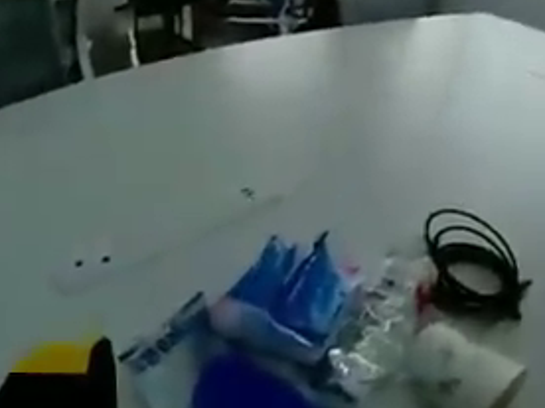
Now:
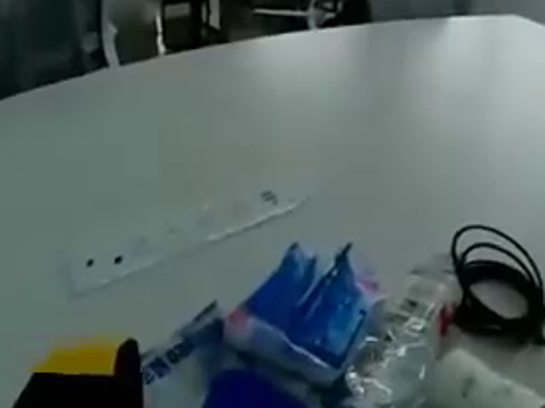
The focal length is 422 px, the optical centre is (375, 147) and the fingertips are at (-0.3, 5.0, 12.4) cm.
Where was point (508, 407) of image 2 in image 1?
[487, 375]
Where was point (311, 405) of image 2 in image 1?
[297, 383]
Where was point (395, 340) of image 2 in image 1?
[375, 316]
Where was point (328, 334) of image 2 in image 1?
[311, 315]
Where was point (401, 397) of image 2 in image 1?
[384, 372]
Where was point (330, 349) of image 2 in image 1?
[314, 329]
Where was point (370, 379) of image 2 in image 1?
[353, 354]
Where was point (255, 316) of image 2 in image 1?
[240, 303]
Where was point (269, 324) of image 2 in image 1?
[254, 309]
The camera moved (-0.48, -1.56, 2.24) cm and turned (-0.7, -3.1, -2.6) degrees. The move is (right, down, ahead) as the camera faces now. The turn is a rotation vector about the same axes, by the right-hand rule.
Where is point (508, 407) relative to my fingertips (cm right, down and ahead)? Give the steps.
Match in image 1: (487, 375)
Lens distortion: too large to triangulate
Depth by eye: about 24.4 cm
Right of the camera: about 9.4 cm
Down from the camera: about 18.2 cm
Offset = (right, down, depth) - fingertips = (9.4, 18.2, 24.4) - (-0.3, 5.0, 12.4) = (9.7, 13.2, 12.0) cm
Between the fingers? no
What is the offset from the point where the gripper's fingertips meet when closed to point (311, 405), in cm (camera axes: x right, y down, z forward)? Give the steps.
Match in image 1: (297, 383)
Lens distortion: too large to triangulate
Depth by eye: about 28.2 cm
Right of the camera: about -5.0 cm
Down from the camera: about 20.1 cm
Offset = (right, down, depth) - fingertips = (-5.0, 20.1, 28.2) - (-0.3, 5.0, 12.4) = (-4.7, 15.1, 15.8) cm
Between the fingers? no
